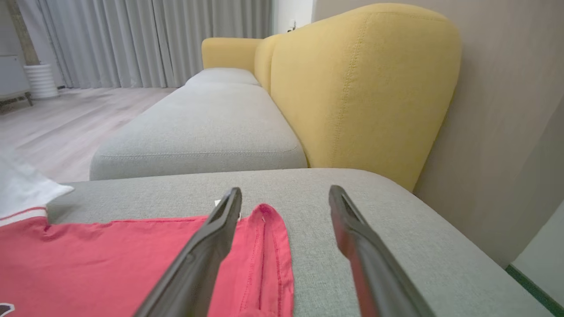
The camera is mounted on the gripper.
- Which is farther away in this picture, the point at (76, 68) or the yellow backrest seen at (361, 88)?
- the point at (76, 68)
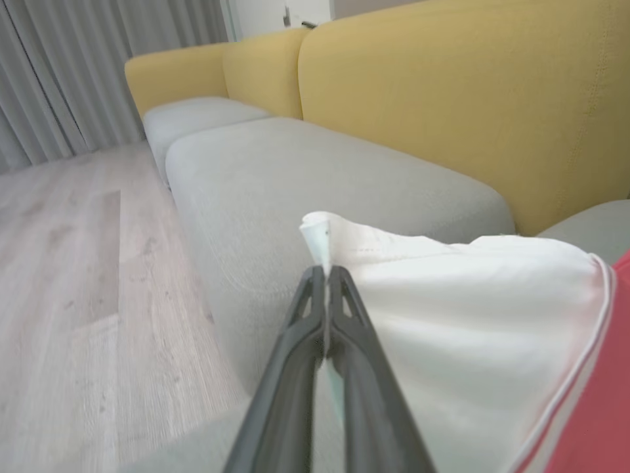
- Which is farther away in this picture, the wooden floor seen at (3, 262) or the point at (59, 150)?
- the point at (59, 150)
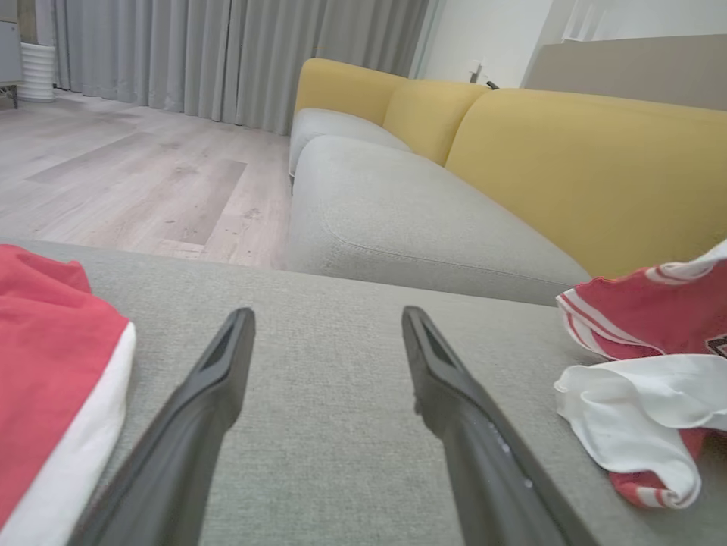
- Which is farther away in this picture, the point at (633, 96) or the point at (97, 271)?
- the point at (633, 96)
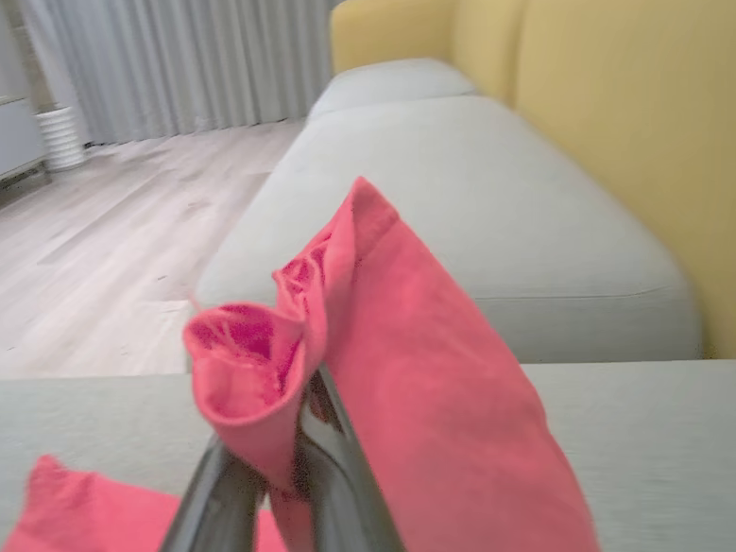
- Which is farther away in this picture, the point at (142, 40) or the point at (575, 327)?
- the point at (142, 40)
